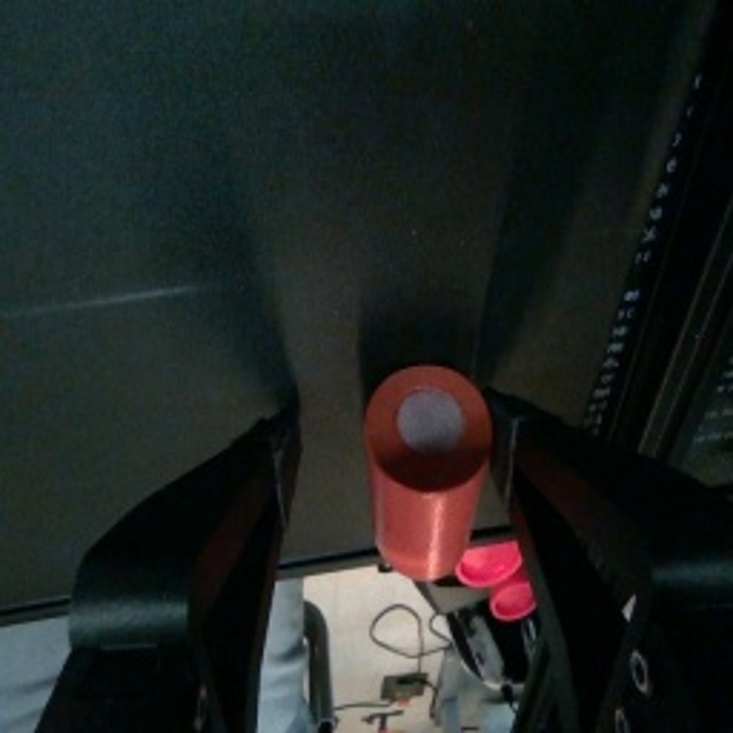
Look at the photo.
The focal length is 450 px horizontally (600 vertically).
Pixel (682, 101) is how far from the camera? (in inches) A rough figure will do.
4 inches

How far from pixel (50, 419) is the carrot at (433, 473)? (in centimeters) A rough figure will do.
11 centimeters

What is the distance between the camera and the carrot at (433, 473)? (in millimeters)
112 millimeters

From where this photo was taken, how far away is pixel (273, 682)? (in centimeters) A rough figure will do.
46 centimeters

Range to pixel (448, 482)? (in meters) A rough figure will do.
0.11 meters

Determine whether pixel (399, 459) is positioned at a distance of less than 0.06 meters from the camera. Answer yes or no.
no

